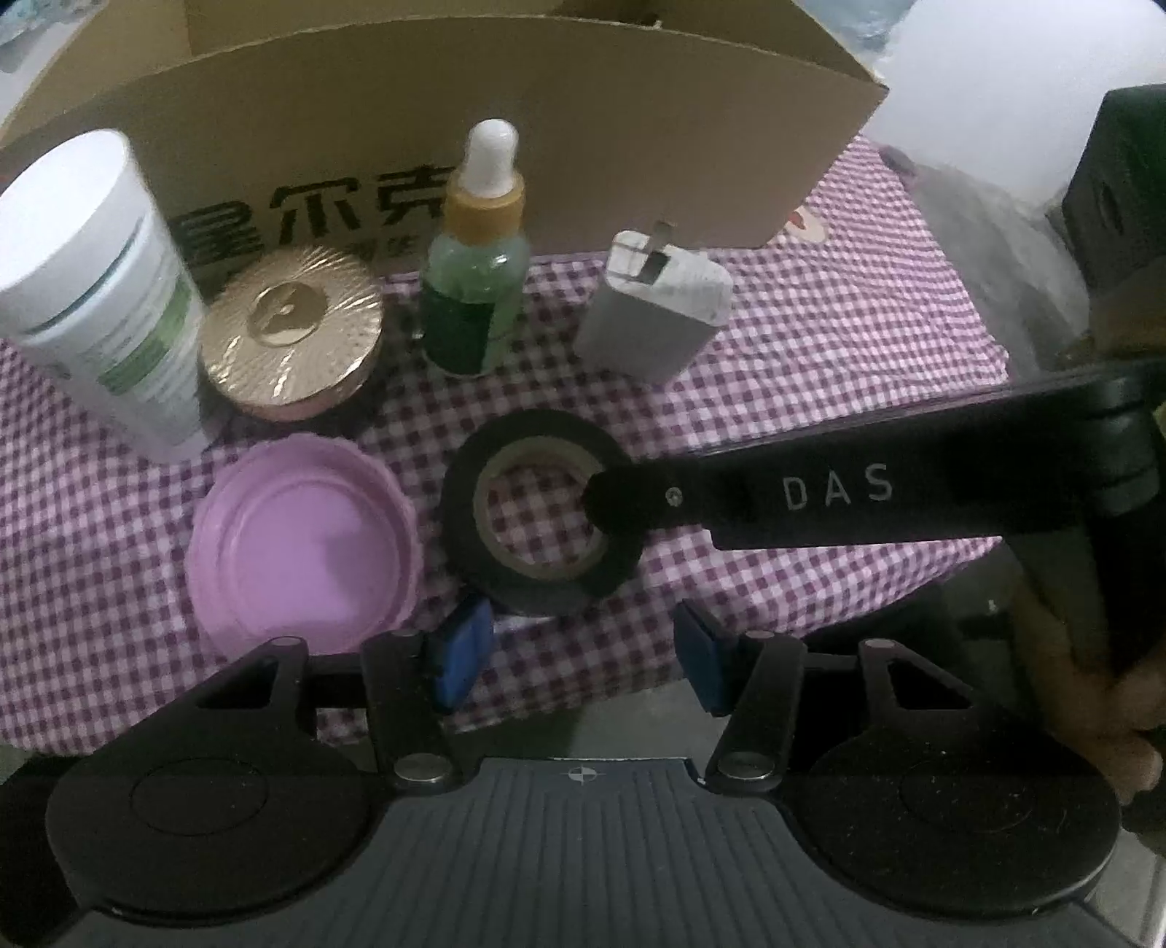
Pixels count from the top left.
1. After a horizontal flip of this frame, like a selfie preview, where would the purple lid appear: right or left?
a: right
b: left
a
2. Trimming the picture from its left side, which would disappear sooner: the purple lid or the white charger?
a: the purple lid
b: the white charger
a
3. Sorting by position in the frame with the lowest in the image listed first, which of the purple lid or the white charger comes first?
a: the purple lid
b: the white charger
a
